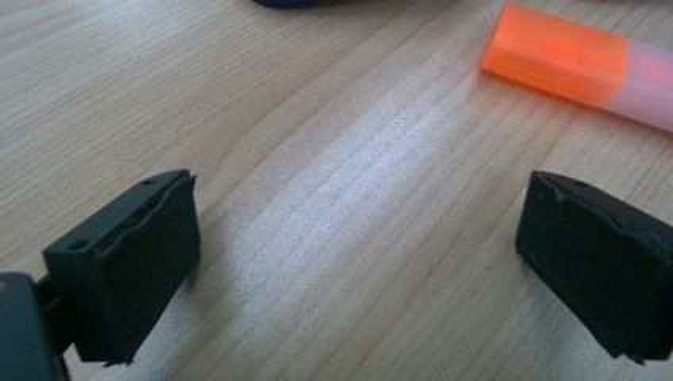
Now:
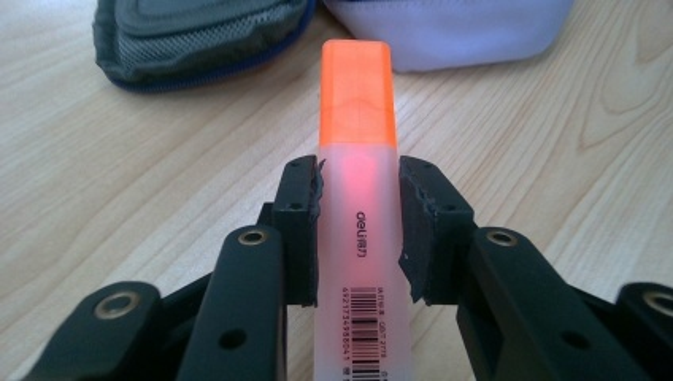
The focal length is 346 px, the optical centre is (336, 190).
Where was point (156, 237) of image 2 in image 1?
[318, 163]
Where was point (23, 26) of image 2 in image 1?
out of view
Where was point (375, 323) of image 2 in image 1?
out of view
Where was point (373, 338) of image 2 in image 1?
out of view
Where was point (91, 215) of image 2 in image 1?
[239, 135]
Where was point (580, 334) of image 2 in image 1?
on the gripper
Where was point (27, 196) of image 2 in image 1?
[165, 111]
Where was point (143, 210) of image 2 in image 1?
[300, 132]
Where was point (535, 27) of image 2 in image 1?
out of view
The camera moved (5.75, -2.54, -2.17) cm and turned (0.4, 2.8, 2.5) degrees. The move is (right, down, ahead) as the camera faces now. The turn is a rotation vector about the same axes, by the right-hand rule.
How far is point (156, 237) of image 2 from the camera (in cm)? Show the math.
In image 1: (318, 163)
Lens distortion: small
Without the rotation = (318, 163) rotated by (-0.4, -2.8, -2.5) degrees = (300, 167)
Shift in x = 300 - 156 = 144 px
Pixels from centre = 300 - 336 = -36 px
Depth = (focal length · move right - pixels from centre · move ahead) / shift = (346 · 5.75 - (-36) · (-2.17)) / 144 = (1989.5 - 78.12) / 144 = 1911.38 / 144 = 13.3 cm
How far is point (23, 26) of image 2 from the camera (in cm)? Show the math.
In image 1: out of view, so can't triangulate
Depth ≈ 16.9 cm
